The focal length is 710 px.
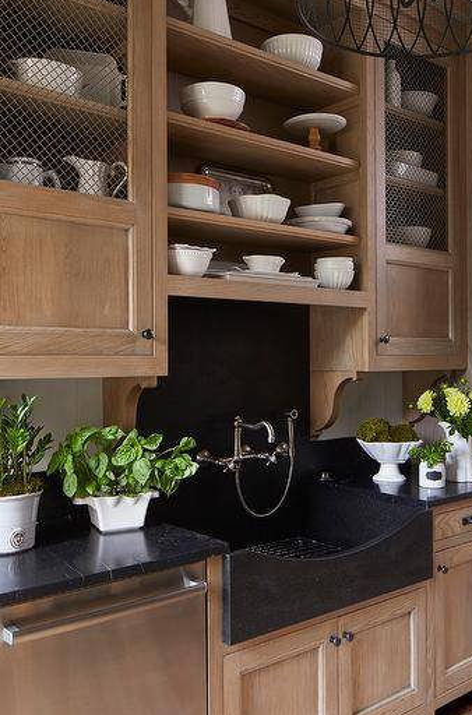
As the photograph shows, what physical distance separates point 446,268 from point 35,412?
169 cm

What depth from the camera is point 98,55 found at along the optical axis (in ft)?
6.15

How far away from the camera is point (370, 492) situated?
254 cm

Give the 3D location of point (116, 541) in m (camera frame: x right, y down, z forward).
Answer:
(-0.31, 0.48, 1.89)

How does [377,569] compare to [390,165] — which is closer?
[377,569]

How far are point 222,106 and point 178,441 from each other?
106 centimetres

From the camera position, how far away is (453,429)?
265 centimetres

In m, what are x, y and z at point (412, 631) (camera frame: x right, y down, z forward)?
(0.59, 0.91, 2.37)

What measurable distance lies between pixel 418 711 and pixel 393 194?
180 cm

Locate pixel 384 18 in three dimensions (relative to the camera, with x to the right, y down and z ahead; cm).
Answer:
(55, -126, 263)

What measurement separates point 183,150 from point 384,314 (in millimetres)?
917

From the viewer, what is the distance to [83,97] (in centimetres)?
185

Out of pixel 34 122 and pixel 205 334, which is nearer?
pixel 34 122

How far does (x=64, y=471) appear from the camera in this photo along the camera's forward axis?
1.86 meters

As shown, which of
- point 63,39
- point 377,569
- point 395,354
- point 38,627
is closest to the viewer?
point 38,627

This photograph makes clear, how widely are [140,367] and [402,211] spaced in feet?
4.24

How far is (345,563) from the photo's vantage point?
2116 mm

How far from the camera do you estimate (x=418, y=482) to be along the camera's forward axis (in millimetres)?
2736

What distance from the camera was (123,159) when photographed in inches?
75.1

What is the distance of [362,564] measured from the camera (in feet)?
7.11

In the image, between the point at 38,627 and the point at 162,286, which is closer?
the point at 38,627

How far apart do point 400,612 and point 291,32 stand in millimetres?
2069

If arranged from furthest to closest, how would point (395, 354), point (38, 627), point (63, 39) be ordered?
point (395, 354) > point (63, 39) > point (38, 627)
